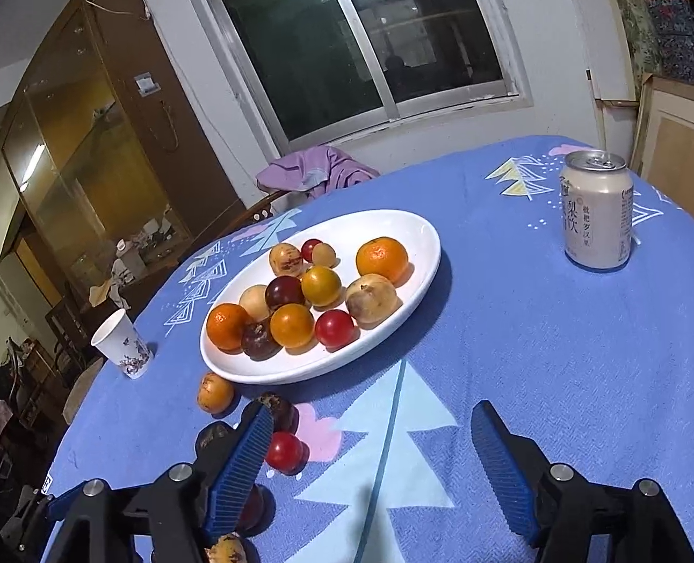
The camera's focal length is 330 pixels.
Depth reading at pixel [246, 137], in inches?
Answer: 54.1
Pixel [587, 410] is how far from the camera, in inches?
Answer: 5.6
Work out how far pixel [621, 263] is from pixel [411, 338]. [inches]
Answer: 7.7
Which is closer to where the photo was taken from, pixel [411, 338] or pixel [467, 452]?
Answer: pixel [467, 452]
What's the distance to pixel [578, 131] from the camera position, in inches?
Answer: 40.8
